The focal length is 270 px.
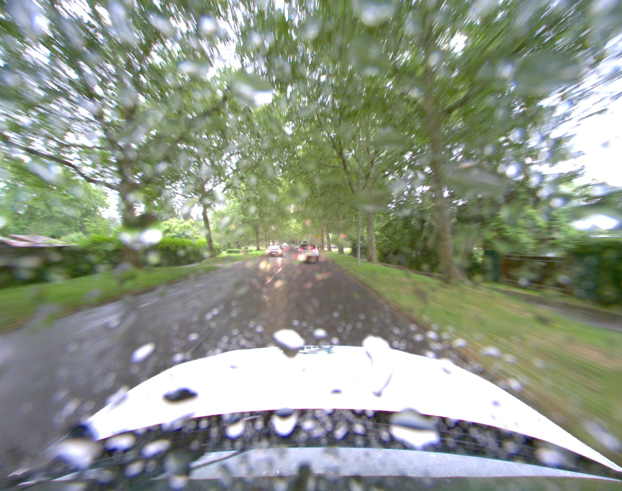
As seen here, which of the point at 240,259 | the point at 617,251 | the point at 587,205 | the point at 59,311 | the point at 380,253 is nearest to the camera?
the point at 59,311

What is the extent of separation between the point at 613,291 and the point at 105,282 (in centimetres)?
1803

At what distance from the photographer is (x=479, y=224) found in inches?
762

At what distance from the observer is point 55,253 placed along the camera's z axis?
49.7 feet

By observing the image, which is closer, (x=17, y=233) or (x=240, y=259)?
(x=240, y=259)

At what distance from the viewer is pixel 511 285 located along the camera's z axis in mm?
15191

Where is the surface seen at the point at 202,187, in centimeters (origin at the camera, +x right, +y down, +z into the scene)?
(-1067, -558, 2673)

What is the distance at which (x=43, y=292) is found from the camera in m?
7.41

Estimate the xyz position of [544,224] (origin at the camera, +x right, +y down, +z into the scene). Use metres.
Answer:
(16.77, -1.51, 19.98)

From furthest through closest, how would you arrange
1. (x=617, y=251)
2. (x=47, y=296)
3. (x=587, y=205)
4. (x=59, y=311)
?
(x=587, y=205) → (x=617, y=251) → (x=47, y=296) → (x=59, y=311)

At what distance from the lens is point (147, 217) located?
2478 centimetres

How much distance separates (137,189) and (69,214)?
143 ft

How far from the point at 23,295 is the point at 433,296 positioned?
34.6 feet

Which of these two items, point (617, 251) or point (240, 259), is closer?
point (617, 251)

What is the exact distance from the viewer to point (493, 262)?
1653 cm

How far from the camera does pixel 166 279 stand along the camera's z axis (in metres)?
11.0

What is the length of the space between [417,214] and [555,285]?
31.2 ft

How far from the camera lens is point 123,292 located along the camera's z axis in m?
8.27

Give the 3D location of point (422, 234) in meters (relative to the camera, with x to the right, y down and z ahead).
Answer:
(9.97, -1.00, 24.96)

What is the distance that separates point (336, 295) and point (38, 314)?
6.81 m

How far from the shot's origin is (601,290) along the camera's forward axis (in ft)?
34.0

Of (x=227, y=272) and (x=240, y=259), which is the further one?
(x=240, y=259)

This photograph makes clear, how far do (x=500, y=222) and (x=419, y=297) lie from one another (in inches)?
577
